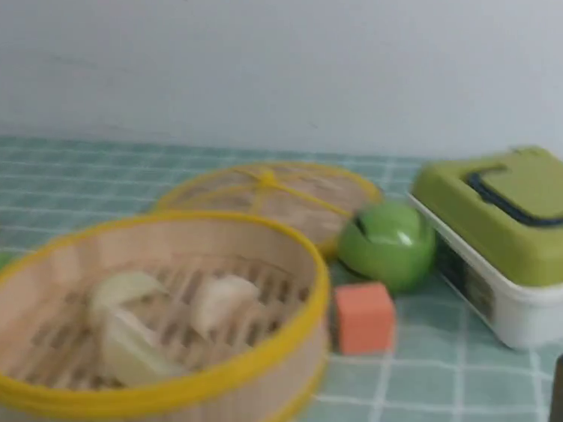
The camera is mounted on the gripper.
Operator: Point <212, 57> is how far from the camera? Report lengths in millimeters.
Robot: 793 mm
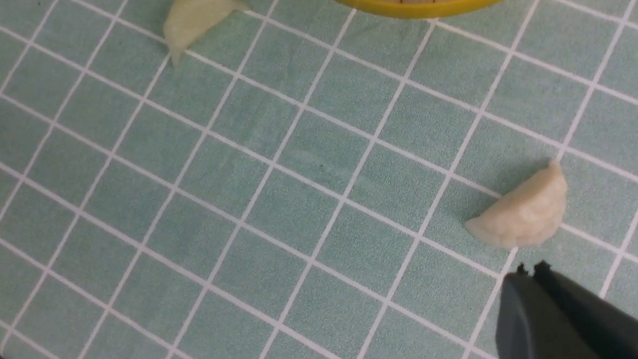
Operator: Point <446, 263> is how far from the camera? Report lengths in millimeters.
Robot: 267 mm
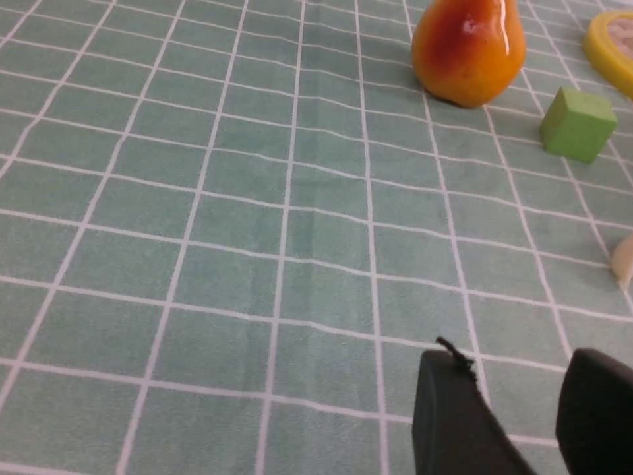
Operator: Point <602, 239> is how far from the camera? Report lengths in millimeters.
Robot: 370 mm
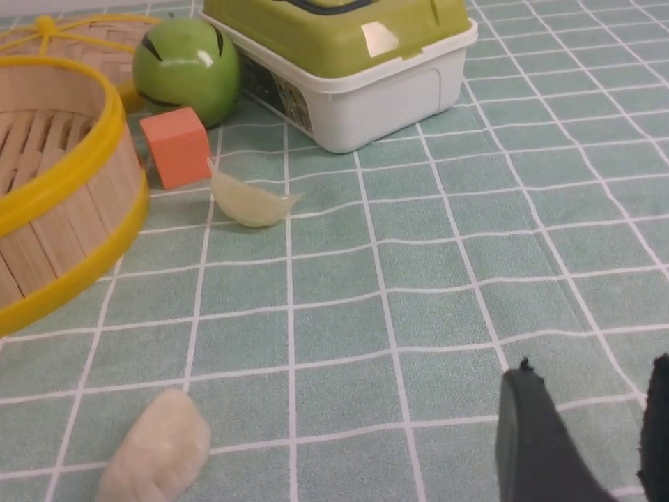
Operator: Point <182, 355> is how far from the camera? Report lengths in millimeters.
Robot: 299 mm
